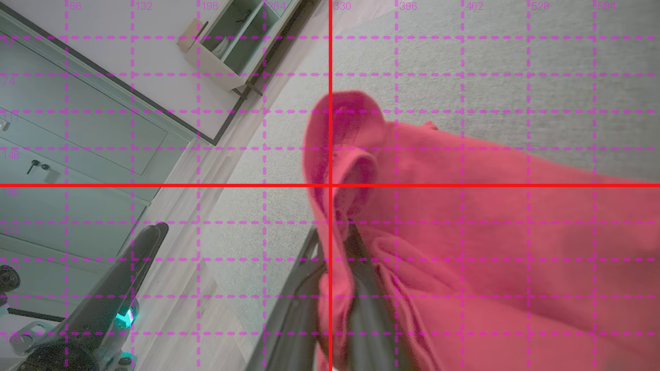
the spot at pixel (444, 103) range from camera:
20.3 cm
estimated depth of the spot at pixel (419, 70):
24.5 cm
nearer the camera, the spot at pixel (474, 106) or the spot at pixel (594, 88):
the spot at pixel (594, 88)
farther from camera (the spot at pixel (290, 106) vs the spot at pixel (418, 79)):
the spot at pixel (290, 106)
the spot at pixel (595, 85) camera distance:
13.2 cm
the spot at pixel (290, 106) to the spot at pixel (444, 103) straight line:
32.8 cm
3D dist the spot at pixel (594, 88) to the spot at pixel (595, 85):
0.2 cm
